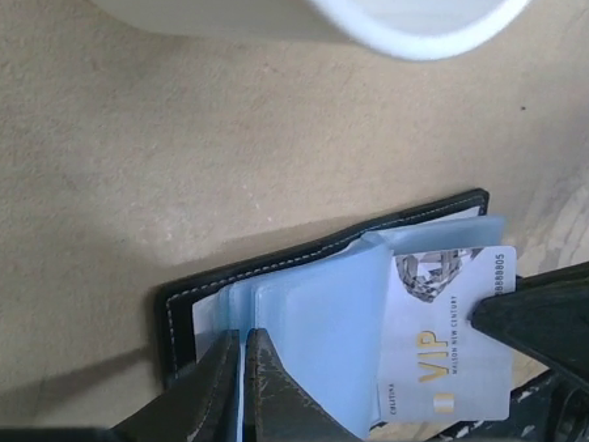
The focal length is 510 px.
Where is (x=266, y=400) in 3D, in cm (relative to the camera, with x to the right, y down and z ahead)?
(-0.5, 3.2, 8.8)

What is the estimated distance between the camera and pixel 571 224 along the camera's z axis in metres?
0.306

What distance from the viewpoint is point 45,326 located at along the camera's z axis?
0.404 ft

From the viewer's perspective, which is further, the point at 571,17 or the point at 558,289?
the point at 571,17

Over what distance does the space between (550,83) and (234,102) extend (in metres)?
0.172

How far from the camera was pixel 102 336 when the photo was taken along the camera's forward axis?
13.4 centimetres

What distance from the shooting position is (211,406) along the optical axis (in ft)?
0.281

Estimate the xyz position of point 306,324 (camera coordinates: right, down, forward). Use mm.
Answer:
(4, 34, 167)

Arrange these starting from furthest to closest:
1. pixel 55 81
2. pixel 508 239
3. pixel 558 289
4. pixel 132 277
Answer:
pixel 508 239, pixel 558 289, pixel 132 277, pixel 55 81

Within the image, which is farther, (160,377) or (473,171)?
(473,171)

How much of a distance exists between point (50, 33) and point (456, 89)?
147 mm

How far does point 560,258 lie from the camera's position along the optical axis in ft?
1.019

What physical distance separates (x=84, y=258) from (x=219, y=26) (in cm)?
7.3

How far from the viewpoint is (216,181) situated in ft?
0.471

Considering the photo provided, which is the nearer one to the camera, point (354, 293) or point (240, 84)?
point (240, 84)

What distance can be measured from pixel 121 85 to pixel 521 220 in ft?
0.707

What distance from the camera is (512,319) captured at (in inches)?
7.37

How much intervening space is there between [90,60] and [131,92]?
0.037 ft

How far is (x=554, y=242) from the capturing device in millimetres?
297

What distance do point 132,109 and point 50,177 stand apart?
1.00 inches

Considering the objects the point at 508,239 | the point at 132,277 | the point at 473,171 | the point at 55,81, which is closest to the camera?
the point at 55,81

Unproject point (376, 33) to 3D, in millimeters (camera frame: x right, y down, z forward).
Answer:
(9, -20, 57)

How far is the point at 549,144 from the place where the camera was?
10.20 inches
